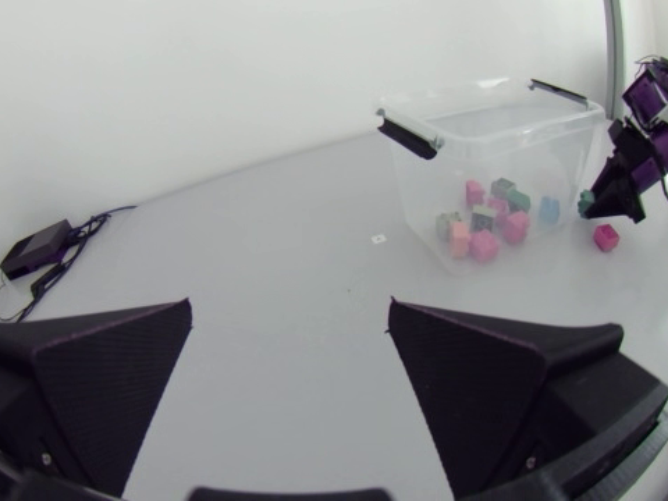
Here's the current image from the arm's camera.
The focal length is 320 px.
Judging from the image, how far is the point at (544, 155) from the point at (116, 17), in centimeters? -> 78.1cm.
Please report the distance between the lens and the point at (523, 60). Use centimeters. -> 71.8cm.
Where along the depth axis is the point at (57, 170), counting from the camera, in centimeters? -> 54.4cm.
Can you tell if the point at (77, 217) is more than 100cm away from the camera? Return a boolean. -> False
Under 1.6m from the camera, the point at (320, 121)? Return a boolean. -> True
